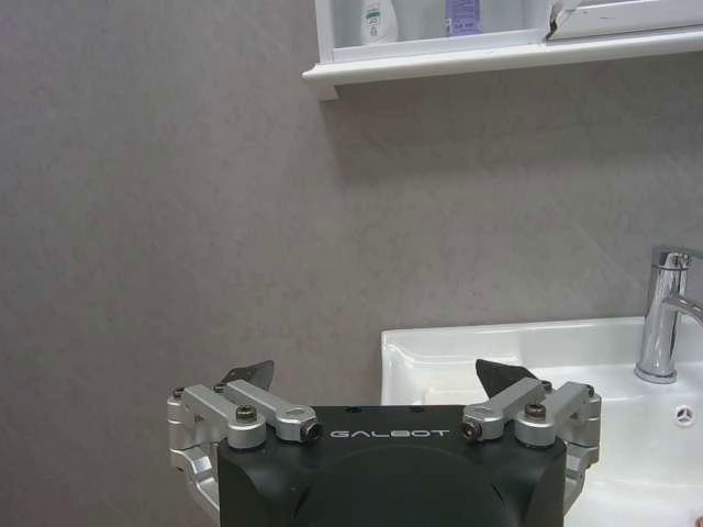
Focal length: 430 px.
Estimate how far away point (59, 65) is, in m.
0.658
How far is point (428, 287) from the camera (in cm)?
69.2
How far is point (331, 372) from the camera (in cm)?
73.3
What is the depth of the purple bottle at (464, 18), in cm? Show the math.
Real span ≈ 4.1 cm
Edge pixels: (446, 18), (479, 18)
Apparent span = 479 - 446 = 33 px
Depth = focal length · real span / apparent span = 430 · 4.1 / 33 = 53.4 cm
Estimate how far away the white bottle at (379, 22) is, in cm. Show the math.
Real span ≈ 4.4 cm
Edge pixels: (361, 22), (397, 22)
Apparent span = 397 - 361 = 36 px
Depth = focal length · real span / apparent span = 430 · 4.4 / 36 = 52.6 cm
